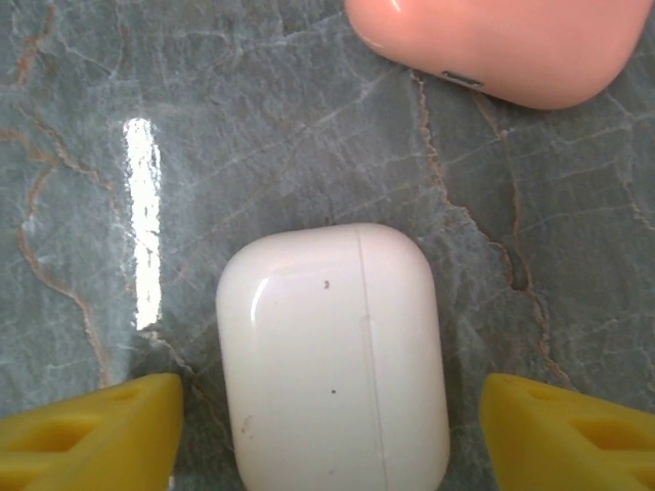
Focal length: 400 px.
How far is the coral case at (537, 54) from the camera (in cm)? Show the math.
Physical size ≈ 5.0 cm
Edge pixels: (380, 54), (630, 54)
Size in the image = 630 - 380 = 250 px
Depth = focal length · physical size / size in the image = 400 · 5.0 / 250 = 8.0 cm
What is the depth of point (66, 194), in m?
0.092
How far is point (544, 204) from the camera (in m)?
0.094
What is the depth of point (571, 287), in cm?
9.5
